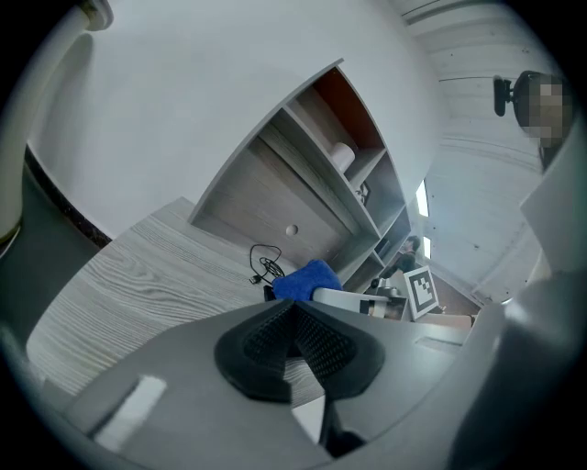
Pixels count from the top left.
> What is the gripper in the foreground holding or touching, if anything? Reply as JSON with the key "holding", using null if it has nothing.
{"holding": null}
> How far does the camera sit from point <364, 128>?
36.6 cm
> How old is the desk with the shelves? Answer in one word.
Unknown
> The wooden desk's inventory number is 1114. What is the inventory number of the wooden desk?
The wooden desk's inventory number is 1114.
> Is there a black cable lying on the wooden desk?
Yes, there is.
